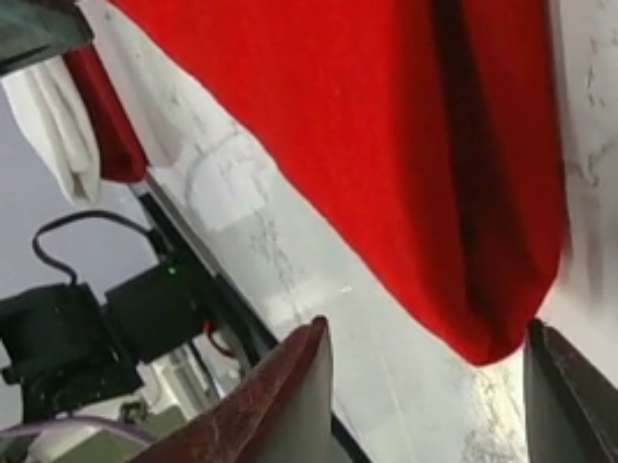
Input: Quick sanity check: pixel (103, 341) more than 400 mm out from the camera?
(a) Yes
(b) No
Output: (a) Yes
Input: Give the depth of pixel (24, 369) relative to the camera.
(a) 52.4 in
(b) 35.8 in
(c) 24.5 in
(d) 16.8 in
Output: (c) 24.5 in
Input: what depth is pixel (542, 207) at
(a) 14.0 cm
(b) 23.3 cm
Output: (a) 14.0 cm
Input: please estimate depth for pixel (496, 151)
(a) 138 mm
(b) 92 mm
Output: (a) 138 mm
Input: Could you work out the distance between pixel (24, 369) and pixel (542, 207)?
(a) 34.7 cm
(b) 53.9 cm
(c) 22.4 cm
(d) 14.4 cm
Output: (b) 53.9 cm
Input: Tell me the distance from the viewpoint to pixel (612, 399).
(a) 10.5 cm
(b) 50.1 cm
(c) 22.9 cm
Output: (a) 10.5 cm
